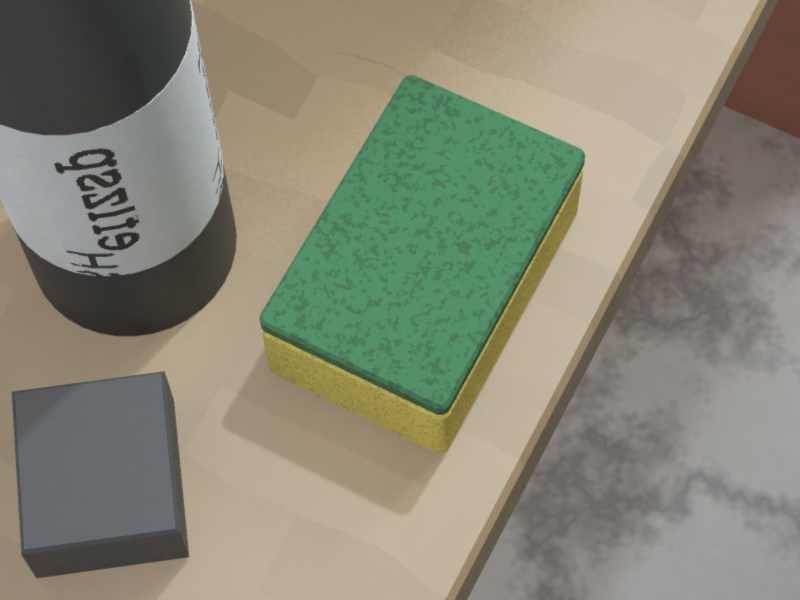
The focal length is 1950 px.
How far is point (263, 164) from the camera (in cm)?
57.7
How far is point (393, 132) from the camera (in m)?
0.54
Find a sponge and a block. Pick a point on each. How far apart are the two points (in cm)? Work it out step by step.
Sponge: at (423, 262), depth ≈ 52.3 cm
Block: at (98, 475), depth ≈ 51.2 cm
Offset across the image ≈ 10.2 cm
Depth offset = 52.3 - 51.2 = 1.1 cm
Total distance = √(offset across the image² + depth offset²) = √(10.2² + 1.1²) = 10.3 cm
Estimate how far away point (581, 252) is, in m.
0.56
